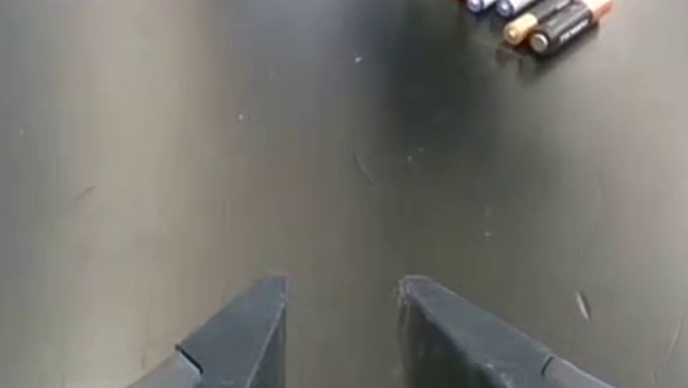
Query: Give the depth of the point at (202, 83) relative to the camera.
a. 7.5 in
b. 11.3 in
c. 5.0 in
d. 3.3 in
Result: b.
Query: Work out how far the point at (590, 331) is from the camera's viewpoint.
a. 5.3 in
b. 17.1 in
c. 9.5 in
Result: c.
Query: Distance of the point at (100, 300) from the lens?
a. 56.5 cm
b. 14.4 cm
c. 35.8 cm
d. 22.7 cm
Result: d.
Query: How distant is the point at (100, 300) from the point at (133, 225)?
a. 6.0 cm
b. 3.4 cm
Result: b.
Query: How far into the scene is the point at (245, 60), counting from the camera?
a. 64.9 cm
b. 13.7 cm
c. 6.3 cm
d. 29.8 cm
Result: d.
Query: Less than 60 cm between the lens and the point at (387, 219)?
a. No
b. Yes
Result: b.
